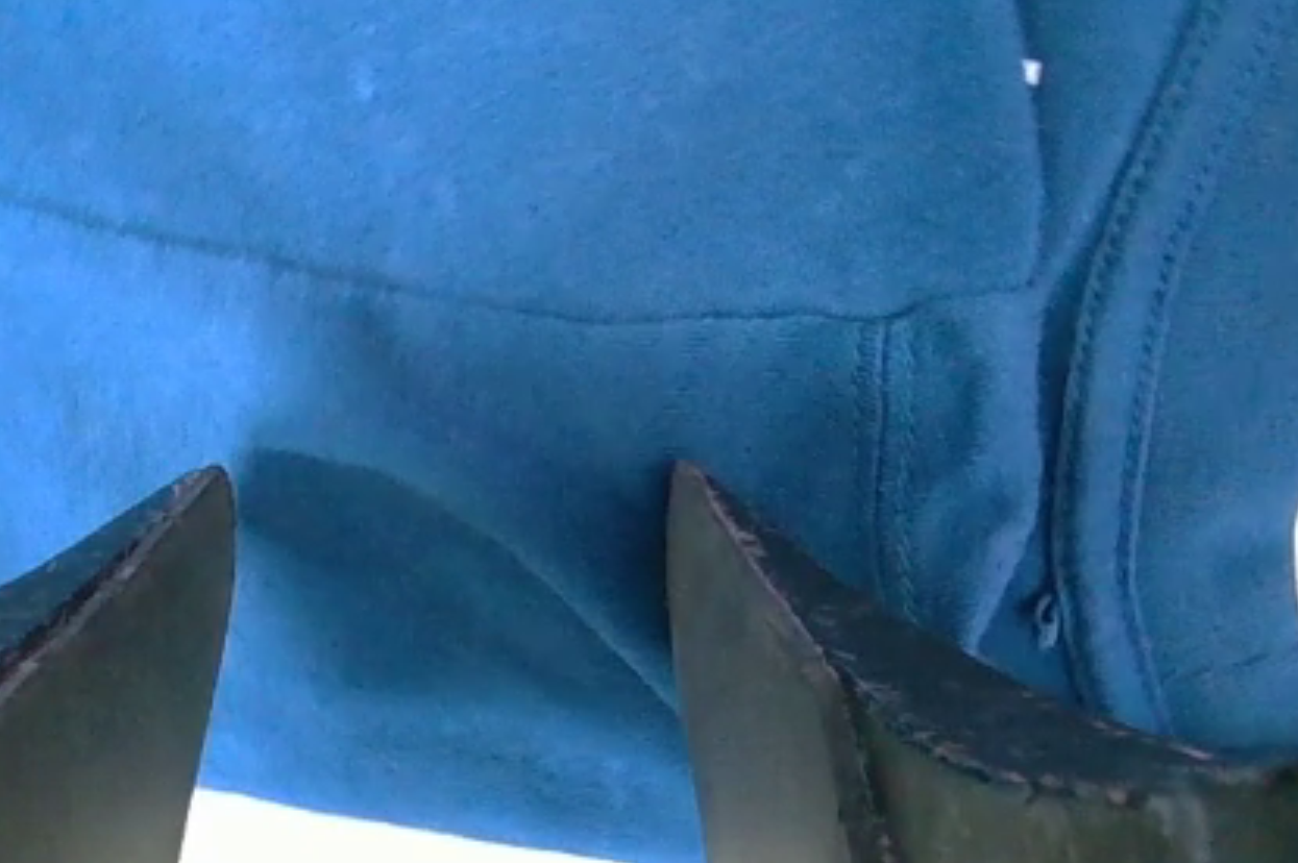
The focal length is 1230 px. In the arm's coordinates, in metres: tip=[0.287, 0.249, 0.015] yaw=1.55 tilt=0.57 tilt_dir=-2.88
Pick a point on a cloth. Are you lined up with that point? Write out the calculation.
Cloth: at (411, 64)
Spot straight below the gripper: (444, 505)
Gap right in the image ~ -0.002 m
Gap up in the image ~ 0.052 m
Image right, in the arm's axes = (cos(yaw), sin(yaw)) = (cos(1.55), sin(1.55)) = (0.021, 1.000)
Image up, in the arm's axes = (-sin(yaw), cos(yaw)) = (-1.000, 0.021)
Move = gap right * image right + gap up * image up = -0.002 * (0.021, 1.000) + 0.052 * (-1.000, 0.021) = (-0.052, -0.001) m
Target = tip + move = (0.287, 0.249) + (-0.052, -0.001) = (0.235, 0.248) m
Distance to move = sqrt((-0.052)**2 + (-0.001)**2) = 0.052 m
Lined up (within 0.02 m)? 0.052 >= 0.02, so no
